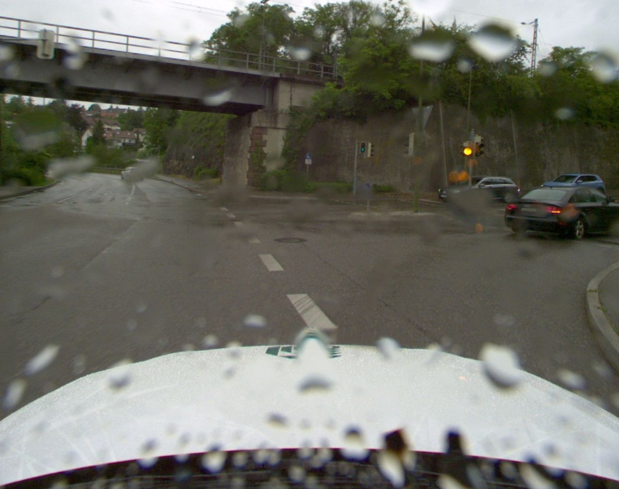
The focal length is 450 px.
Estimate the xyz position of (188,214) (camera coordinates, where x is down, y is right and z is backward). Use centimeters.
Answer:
(-115, -466, -1707)

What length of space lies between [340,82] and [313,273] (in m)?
27.1

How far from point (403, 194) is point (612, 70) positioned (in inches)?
927

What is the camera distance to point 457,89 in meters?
28.1

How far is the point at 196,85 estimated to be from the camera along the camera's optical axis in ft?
95.6

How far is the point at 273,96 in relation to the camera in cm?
3152

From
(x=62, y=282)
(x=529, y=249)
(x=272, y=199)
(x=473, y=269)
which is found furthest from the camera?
(x=272, y=199)

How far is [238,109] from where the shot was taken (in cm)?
3483

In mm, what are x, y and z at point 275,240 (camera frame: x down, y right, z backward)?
(-122, -854, -10942)

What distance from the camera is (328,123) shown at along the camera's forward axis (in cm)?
2993

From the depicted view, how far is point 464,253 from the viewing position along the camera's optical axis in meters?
9.42

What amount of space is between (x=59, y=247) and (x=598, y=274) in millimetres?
10065

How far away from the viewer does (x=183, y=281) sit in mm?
6841

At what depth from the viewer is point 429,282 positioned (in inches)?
273

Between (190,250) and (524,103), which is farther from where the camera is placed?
(524,103)

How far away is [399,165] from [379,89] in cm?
494

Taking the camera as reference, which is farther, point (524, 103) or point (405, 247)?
point (524, 103)

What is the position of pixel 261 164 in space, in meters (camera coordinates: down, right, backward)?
(-5.50, -3.43, -30.77)

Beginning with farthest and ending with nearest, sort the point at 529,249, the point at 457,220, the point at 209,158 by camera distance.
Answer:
the point at 209,158 > the point at 457,220 > the point at 529,249

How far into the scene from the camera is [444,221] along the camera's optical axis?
51.9ft

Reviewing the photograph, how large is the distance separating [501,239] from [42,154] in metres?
41.5

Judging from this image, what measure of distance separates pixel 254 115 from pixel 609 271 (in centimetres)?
2648

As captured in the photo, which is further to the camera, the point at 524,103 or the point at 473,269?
the point at 524,103
